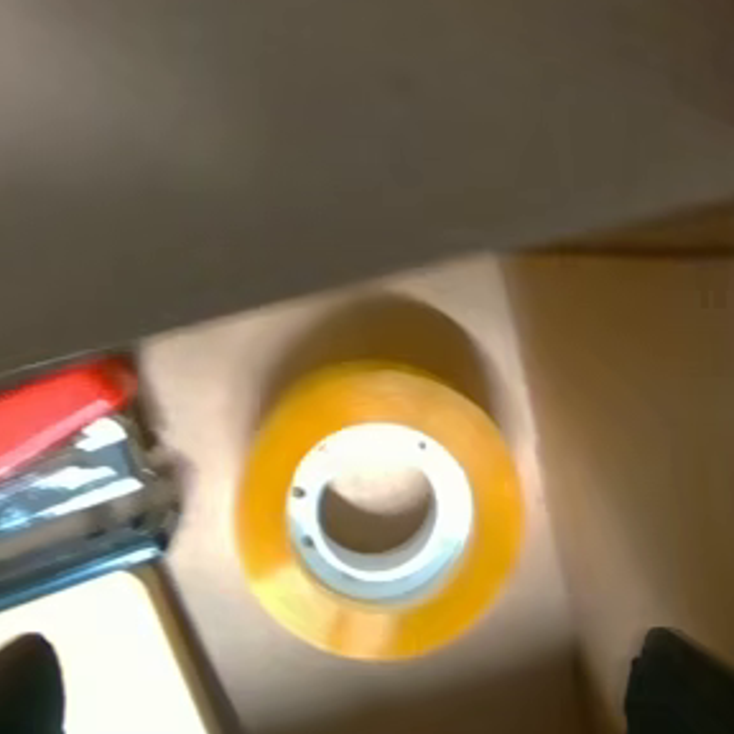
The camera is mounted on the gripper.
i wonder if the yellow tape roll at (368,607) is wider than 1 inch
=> yes
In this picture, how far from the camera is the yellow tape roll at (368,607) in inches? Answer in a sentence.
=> Its depth is about 6.5 inches.
